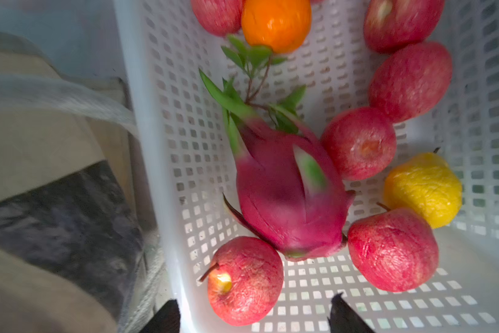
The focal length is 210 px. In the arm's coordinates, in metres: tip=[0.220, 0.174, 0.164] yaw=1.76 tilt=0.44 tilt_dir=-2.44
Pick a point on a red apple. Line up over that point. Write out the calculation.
Red apple: at (245, 282)
Going straight down, the gripper lands at: (266, 256)
Error right in the picture ≈ -0.012 m
Error up in the picture ≈ -0.013 m
Picture right, in the arm's axes = (cos(yaw), sin(yaw)) = (cos(1.76), sin(1.76)) = (-0.188, 0.982)
Picture up, in the arm's axes = (-sin(yaw), cos(yaw)) = (-0.982, -0.188)
Move = error right × picture right + error up × picture up = -0.012 × (-0.188, 0.982) + (-0.013) × (-0.982, -0.188) = (0.015, -0.009) m
New position = tip + move = (0.220, 0.174) + (0.015, -0.009) = (0.235, 0.165) m
Length of the move = √(0.015² + (-0.009)²) = 0.017 m
Lined up before moving (within 0.02 m)? 0.017 < 0.02, so yes
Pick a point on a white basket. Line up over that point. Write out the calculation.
White basket: at (150, 159)
Going straight down, the gripper lands at: (266, 256)
Error right in the picture ≈ -0.081 m
Error up in the picture ≈ 0.066 m
Picture right, in the arm's axes = (cos(yaw), sin(yaw)) = (cos(1.76), sin(1.76)) = (-0.188, 0.982)
Picture up, in the arm's axes = (-sin(yaw), cos(yaw)) = (-0.982, -0.188)
Move = error right × picture right + error up × picture up = -0.081 × (-0.188, 0.982) + 0.066 × (-0.982, -0.188) = (-0.050, -0.092) m
New position = tip + move = (0.220, 0.174) + (-0.050, -0.092) = (0.170, 0.082) m
Length of the move = √((-0.050)² + (-0.092)²) = 0.105 m
Lined up before moving (within 0.02 m)? 0.105 ≥ 0.02, so no
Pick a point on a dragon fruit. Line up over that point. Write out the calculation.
Dragon fruit: at (289, 196)
Going straight down, the gripper lands at: (266, 256)
Error right in the picture ≈ 0.016 m
Error up in the picture ≈ 0.042 m
Picture right, in the arm's axes = (cos(yaw), sin(yaw)) = (cos(1.76), sin(1.76)) = (-0.188, 0.982)
Picture up, in the arm's axes = (-sin(yaw), cos(yaw)) = (-0.982, -0.188)
Move = error right × picture right + error up × picture up = 0.016 × (-0.188, 0.982) + 0.042 × (-0.982, -0.188) = (-0.044, 0.008) m
New position = tip + move = (0.220, 0.174) + (-0.044, 0.008) = (0.176, 0.182) m
Length of the move = √((-0.044)² + 0.008²) = 0.045 m
Lined up before moving (within 0.02 m)? 0.045 ≥ 0.02, so no
